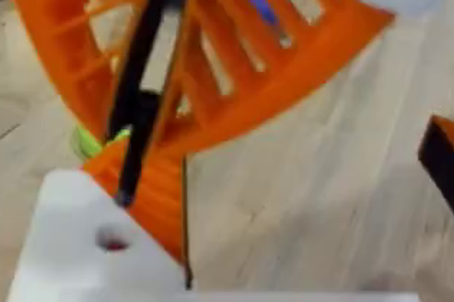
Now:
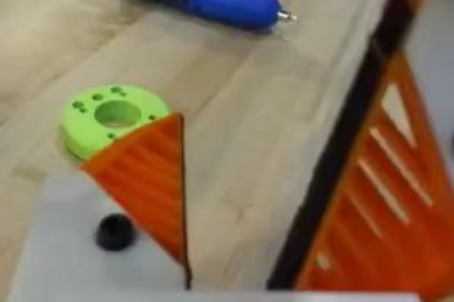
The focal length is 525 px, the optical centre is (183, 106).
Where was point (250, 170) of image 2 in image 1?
[263, 173]
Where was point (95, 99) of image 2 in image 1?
hidden
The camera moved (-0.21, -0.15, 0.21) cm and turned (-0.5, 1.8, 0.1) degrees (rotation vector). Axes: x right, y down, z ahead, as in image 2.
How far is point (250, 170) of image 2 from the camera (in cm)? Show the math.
In image 1: (263, 173)
Lens distortion: small
With the camera's turn undone = (263, 173) rotated by (0.5, -1.8, -0.1) degrees = (246, 168)
Parallax in x = 246 - 250 = -4 px, too small to triangulate
Depth ≈ 41.3 cm
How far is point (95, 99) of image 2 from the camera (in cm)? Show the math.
In image 1: hidden, so can't triangulate
Depth ≈ 44.5 cm
